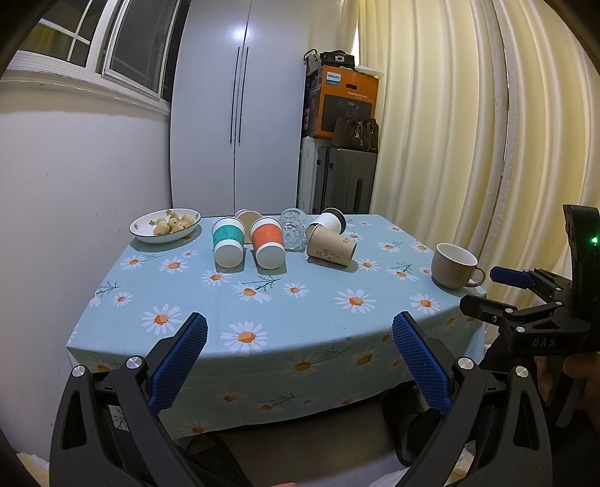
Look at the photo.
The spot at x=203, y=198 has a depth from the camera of 5.4 ft.
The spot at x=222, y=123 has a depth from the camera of 4.7 ft.
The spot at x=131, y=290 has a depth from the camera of 1.1 ft.
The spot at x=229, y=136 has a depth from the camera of 4.9 ft.
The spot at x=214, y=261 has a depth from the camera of 1.5 ft.
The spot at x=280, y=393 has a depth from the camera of 1.0 ft.
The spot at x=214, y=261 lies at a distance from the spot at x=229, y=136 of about 4.6 ft.
